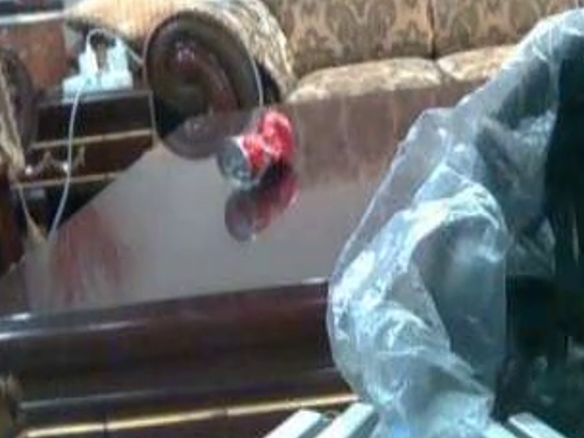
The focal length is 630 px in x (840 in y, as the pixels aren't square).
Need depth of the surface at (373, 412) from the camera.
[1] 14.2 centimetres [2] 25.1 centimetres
[1]
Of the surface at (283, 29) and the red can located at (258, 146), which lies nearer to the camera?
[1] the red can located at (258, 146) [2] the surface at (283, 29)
[1]
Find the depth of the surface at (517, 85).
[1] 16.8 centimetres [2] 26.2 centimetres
[1]
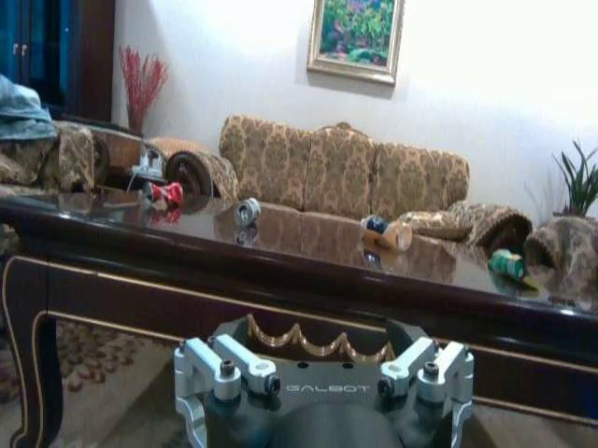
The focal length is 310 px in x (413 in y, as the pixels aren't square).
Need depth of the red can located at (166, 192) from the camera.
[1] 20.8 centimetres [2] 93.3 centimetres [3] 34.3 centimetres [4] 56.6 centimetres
[2]
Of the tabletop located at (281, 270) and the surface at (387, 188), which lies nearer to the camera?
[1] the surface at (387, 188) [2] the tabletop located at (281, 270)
[2]
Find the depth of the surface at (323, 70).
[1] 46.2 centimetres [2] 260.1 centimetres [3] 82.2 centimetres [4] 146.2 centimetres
[2]
